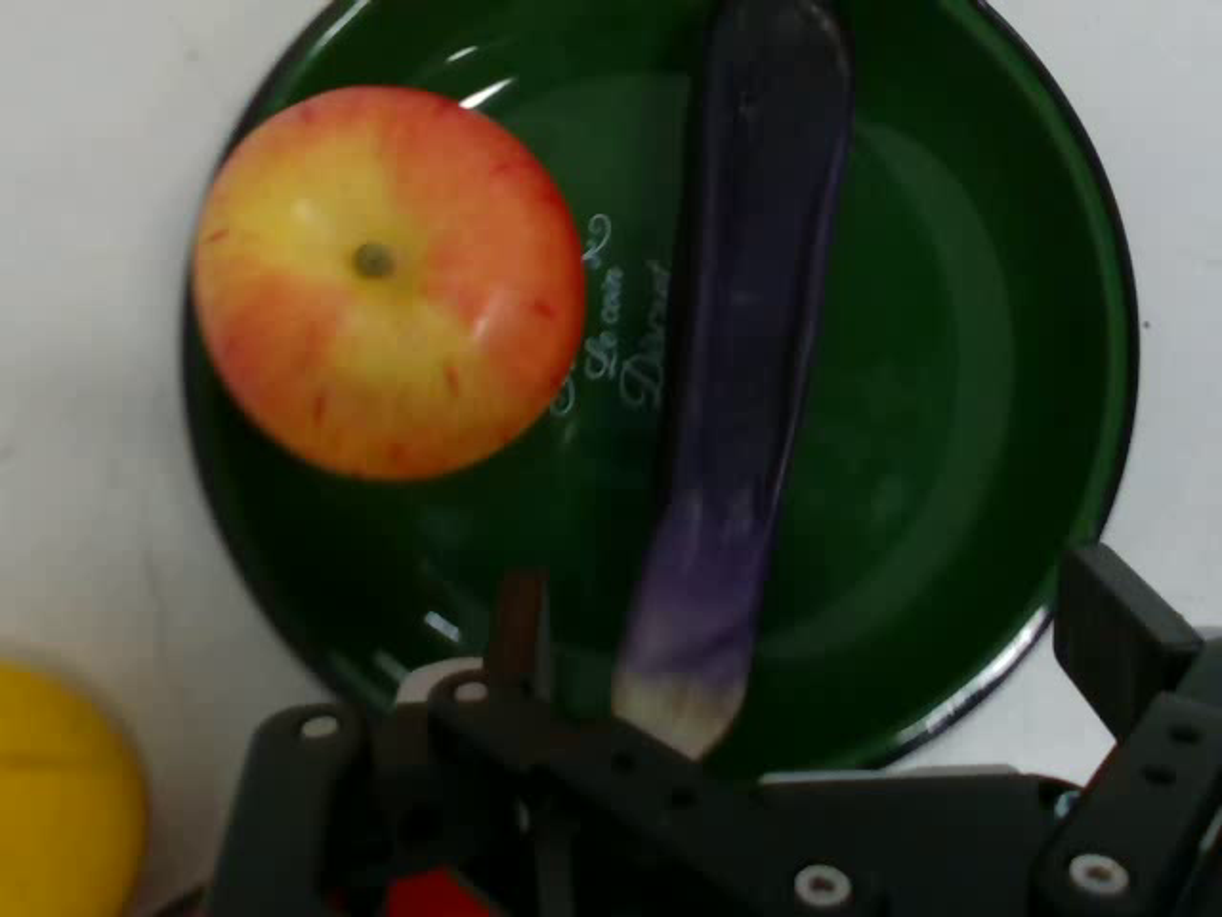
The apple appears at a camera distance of 240 millimeters.
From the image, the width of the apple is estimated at 83 millimeters.
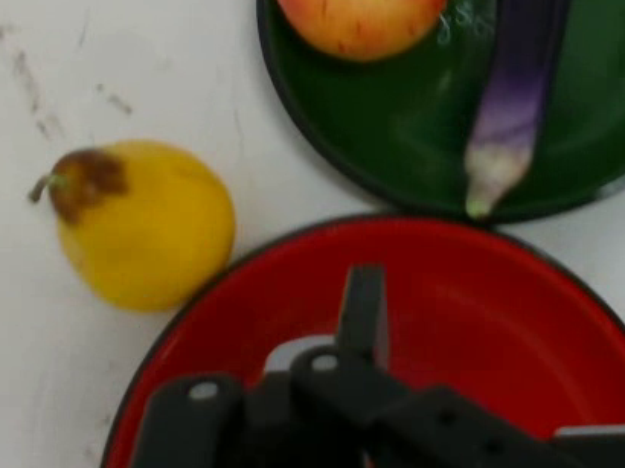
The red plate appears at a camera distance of 411 millimeters.
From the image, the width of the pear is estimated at 70 millimeters.
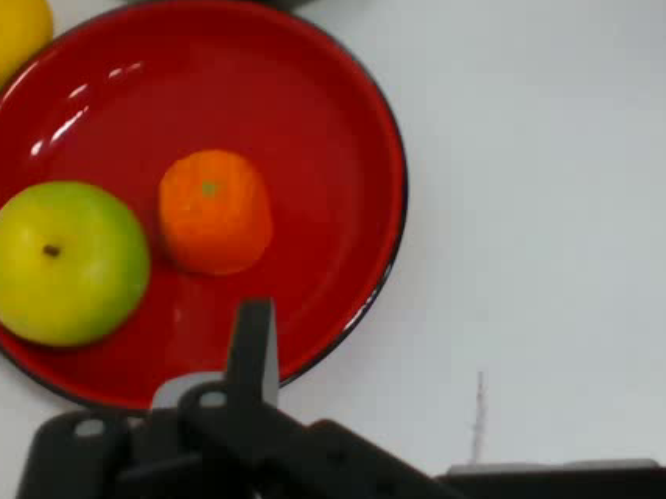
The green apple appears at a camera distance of 458 millimeters.
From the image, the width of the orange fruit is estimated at 58 millimeters.
